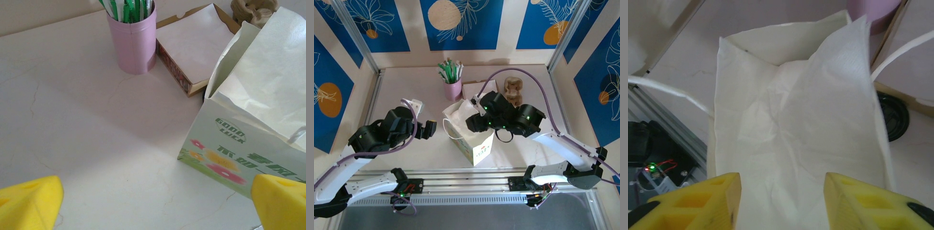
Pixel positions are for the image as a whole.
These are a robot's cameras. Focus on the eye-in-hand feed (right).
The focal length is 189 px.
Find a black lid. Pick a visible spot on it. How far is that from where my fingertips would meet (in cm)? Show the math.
Where the fingertips would meet: pixel (782, 182), depth ~ 9.4 cm
Black lid: pixel (892, 116), depth ~ 34.9 cm
Ahead = object depth - fingertip depth = 34.9 - 9.4 = 25.5 cm
Right of the fingertips ~ 20.9 cm
Down from the fingertips ~ -3.1 cm
Total distance = sqrt(ahead**2 + right**2 + down**2) = sqrt(25.5**2 + 20.9**2 + (-3.1)**2) = 33.1 cm
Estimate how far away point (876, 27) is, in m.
0.391
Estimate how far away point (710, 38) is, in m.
0.537
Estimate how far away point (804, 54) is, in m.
0.197
